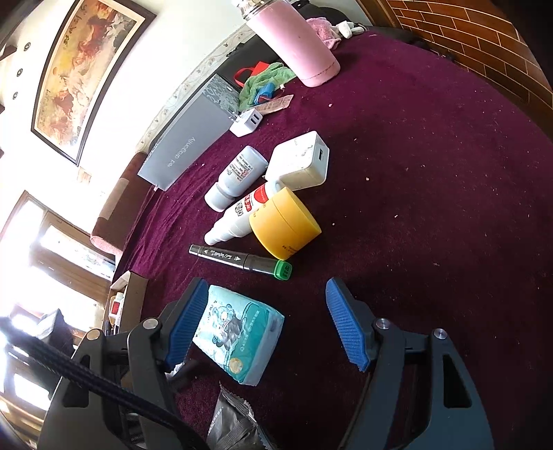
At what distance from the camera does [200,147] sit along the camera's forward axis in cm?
41.7

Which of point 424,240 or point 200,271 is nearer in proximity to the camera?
point 424,240

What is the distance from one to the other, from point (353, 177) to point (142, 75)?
182.5 centimetres

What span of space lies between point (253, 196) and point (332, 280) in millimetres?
94

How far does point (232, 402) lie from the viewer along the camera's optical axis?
113 mm

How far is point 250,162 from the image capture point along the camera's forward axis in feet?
0.677

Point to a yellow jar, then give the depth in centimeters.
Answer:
[283, 225], 12.3 centimeters

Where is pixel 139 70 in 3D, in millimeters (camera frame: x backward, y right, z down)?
(-1086, -976, -1214)

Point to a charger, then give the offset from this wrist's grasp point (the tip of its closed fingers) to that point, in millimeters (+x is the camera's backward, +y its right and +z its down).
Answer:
(301, 161), offset (-26, 26, -86)

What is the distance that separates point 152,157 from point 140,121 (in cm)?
152.8

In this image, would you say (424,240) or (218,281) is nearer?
(424,240)

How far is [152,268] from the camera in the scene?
0.337 meters

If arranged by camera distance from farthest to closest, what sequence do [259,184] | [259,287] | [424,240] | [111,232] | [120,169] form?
[120,169]
[111,232]
[259,184]
[259,287]
[424,240]

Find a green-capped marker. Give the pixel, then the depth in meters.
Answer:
(242, 258), 0.161 meters

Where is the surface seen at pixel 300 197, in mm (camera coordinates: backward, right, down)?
(-170, 28, -24)

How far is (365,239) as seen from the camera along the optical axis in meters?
0.116

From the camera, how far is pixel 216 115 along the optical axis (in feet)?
1.187

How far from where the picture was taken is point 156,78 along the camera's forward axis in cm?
117.9

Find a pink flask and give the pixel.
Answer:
[294, 38]

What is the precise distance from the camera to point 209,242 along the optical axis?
0.689 ft

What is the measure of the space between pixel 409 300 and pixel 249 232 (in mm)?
133

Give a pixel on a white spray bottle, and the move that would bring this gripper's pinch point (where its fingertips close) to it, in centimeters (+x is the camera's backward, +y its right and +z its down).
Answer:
(235, 218), offset (-4.5, -2.6, -4.4)

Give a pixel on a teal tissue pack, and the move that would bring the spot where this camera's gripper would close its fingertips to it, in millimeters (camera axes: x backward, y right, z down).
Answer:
(238,332), offset (11, -17, 28)
